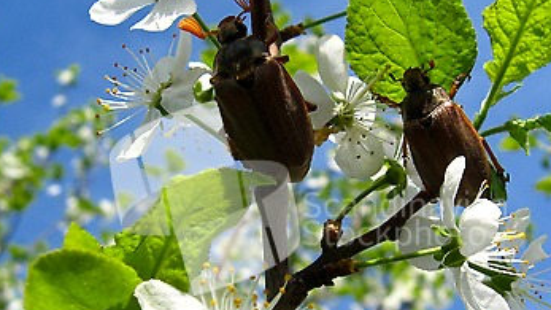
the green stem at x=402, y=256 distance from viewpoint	18 centimeters
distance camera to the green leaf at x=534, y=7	19 centimeters
